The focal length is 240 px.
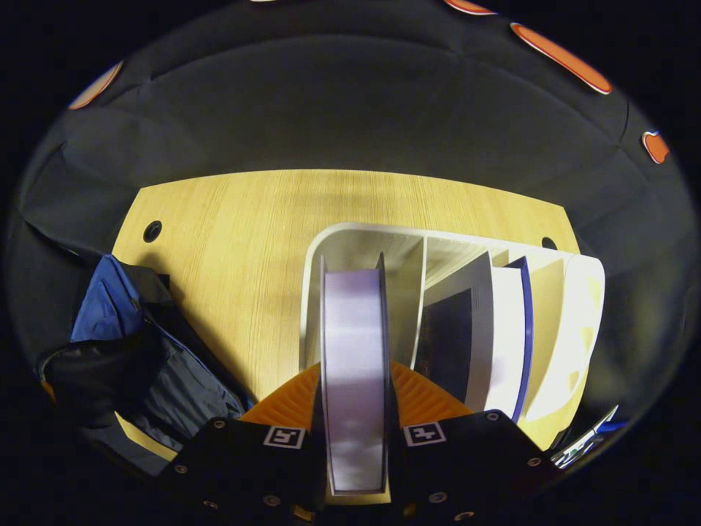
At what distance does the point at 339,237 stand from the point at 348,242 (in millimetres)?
13

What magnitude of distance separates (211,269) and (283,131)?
0.902ft

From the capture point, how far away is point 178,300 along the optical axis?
32.3 centimetres

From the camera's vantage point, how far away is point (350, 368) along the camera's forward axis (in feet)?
0.38

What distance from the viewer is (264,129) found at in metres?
0.27

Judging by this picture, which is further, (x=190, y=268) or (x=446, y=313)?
(x=190, y=268)

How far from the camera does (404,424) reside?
0.07 metres

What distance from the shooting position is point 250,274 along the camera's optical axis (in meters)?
0.35

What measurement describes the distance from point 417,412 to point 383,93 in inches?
12.63

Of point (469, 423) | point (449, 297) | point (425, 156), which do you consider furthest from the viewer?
point (425, 156)

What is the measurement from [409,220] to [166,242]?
0.47 meters

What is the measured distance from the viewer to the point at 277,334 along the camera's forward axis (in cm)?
31.8

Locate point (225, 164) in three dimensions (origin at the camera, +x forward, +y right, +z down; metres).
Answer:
(0.356, -0.233, -0.212)

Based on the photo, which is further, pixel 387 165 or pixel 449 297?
pixel 387 165

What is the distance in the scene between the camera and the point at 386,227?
179mm

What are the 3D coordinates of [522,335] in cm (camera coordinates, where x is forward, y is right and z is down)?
(9.8, 9.6, 4.5)

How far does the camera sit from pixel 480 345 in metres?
0.11

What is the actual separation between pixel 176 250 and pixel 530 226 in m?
0.72

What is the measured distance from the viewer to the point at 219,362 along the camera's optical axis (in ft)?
0.93

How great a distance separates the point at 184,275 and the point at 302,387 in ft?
1.17

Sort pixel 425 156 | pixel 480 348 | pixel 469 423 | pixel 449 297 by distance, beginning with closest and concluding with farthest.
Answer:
pixel 469 423 < pixel 480 348 < pixel 449 297 < pixel 425 156

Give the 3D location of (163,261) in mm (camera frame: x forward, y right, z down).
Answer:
(343, -357, -7)

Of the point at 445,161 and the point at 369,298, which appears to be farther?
the point at 445,161
